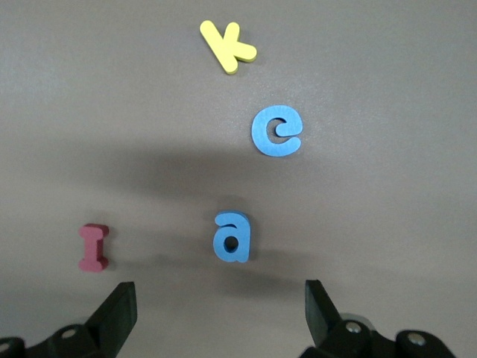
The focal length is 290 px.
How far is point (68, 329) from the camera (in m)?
0.10
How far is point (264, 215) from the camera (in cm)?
18.9
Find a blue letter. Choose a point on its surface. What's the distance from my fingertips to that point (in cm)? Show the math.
Where the fingertips would meet: at (221, 285), depth ≈ 16.4 cm
Blue letter: at (292, 127), depth ≈ 17.3 cm
Ahead = object depth − fingertip depth = 17.3 − 16.4 = 0.9 cm
Right of the fingertips ≈ 4.2 cm
Down from the fingertips ≈ -9.2 cm
Straight-line distance = √(ahead² + right² + down²) = √(0.9² + 4.2² + (-9.2)²) = 10.2 cm
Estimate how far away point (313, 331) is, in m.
0.13
